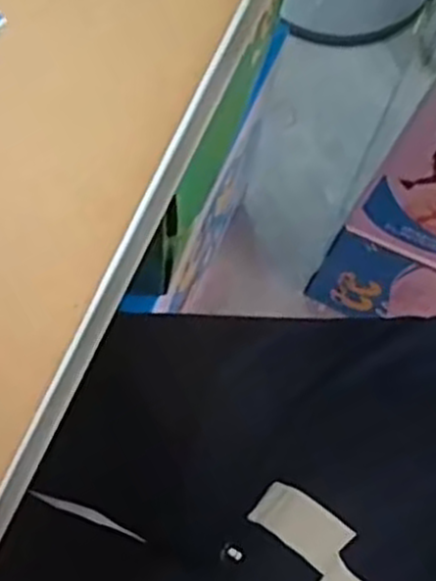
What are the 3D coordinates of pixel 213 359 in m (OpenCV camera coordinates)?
(-0.004, 0.048, 0.540)

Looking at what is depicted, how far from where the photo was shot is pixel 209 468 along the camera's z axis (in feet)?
1.641

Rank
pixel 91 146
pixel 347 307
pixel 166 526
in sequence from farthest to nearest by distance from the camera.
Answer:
pixel 347 307 → pixel 166 526 → pixel 91 146

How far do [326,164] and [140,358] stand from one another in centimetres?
64.8

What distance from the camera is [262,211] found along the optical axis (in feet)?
3.454

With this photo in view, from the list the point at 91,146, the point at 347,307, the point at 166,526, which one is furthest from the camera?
the point at 347,307

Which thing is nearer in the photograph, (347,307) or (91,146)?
(91,146)

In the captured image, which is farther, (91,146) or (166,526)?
(166,526)

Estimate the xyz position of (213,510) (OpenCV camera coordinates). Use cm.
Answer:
(-0.3, 13.7, 47.1)

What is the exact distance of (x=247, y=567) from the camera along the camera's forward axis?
0.390 meters

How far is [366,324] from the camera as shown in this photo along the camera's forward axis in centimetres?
55.6

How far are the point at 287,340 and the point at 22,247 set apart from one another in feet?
0.810

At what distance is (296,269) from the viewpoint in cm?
106.0

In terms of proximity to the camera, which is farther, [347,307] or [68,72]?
[347,307]

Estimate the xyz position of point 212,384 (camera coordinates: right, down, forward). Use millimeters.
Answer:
(-4, 65, 529)

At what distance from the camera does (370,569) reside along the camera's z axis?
327 millimetres

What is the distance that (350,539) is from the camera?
1.156 feet

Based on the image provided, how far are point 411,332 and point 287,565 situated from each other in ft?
0.686

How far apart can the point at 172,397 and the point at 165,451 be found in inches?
1.48

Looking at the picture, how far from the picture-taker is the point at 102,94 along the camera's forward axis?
38.2 centimetres

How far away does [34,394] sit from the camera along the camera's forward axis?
341mm

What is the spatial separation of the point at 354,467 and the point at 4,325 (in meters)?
0.190

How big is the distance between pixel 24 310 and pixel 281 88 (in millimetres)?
790
